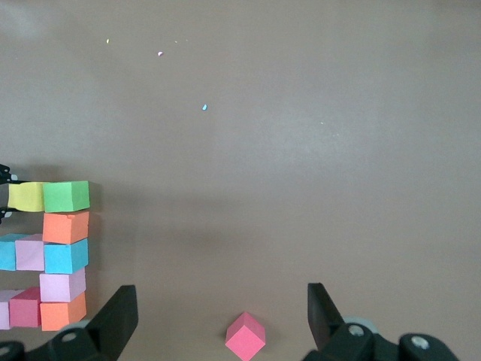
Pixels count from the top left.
For a two-finger grasp, how wide is the pink cube at pixel (28, 247), in mm? Number only.
Answer: 58
Tell me the distance between the pink cube at pixel (28, 247) and the orange block at pixel (57, 315). Give it in mm. Number only.
Answer: 153
